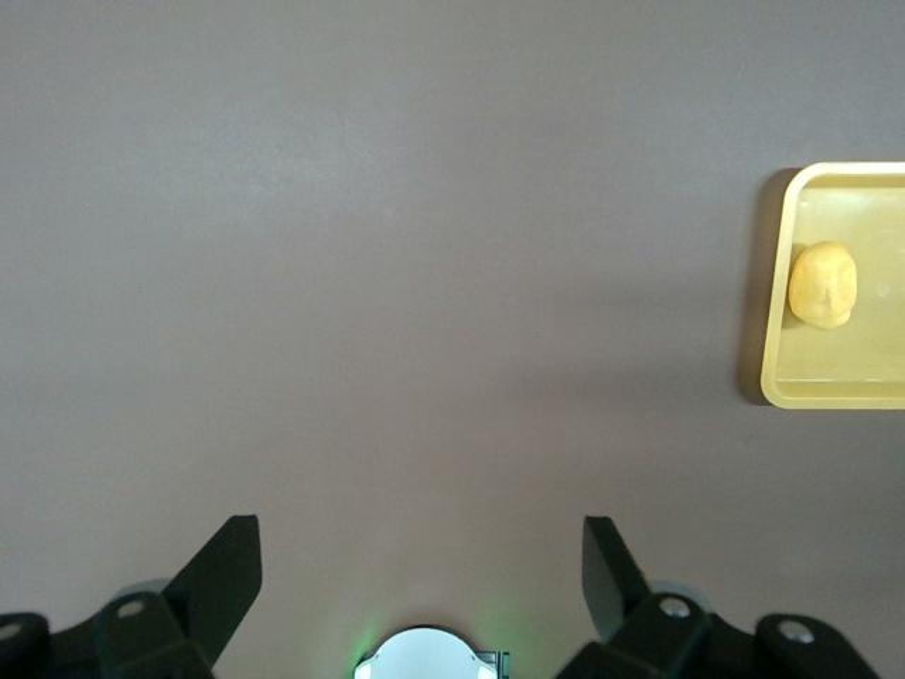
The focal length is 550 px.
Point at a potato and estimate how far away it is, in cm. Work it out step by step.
Position in the image: (825, 275)
Endpoints: (822, 242), (822, 328)
Size in pixels = 328 - 242 = 86 px
True size ≈ 9.2 cm
Depth = focal length * true size / size in pixels = 550 * 9.2 / 86 = 58.8 cm
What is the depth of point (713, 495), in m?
0.658
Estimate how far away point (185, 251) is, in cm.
61.8
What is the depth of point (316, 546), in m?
0.694
